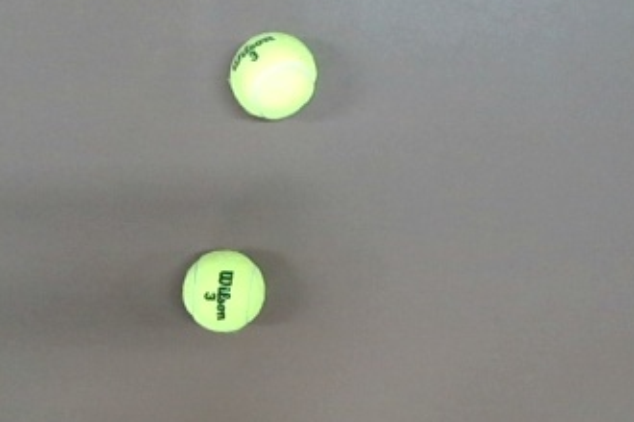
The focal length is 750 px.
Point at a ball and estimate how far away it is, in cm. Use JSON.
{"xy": [273, 79], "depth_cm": 56.6}
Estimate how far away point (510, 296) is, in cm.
66.0
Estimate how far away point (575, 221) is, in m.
0.644
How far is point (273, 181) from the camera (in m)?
0.642
